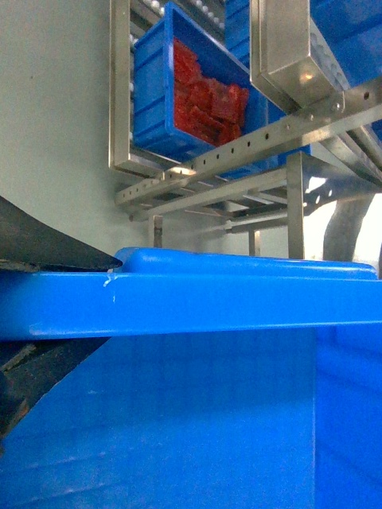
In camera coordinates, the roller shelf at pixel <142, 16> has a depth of 961 mm.
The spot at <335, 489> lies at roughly 281 mm from the camera.
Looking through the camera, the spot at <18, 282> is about 65 mm away.
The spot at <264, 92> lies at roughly 560 mm from the camera.
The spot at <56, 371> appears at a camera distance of 69 mm.
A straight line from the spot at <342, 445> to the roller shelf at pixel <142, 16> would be 1157 mm long.
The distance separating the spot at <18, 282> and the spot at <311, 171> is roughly 753 mm.
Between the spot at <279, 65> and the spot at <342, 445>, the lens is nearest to the spot at <342, 445>.
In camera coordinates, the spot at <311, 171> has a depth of 716 mm.
